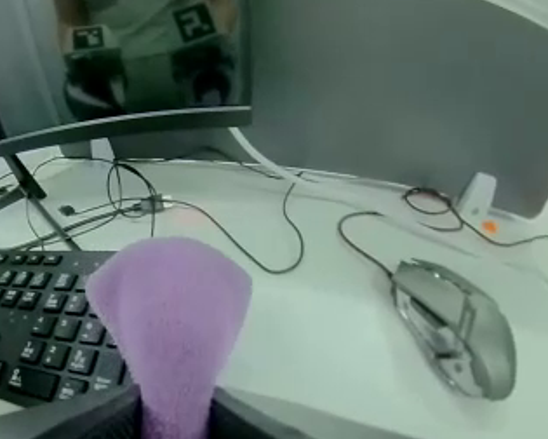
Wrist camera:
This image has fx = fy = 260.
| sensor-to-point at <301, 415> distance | 2.7 inches. |
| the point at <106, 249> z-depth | 8.3 inches. |
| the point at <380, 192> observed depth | 14.1 inches. |
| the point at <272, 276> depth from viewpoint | 8.6 inches. |
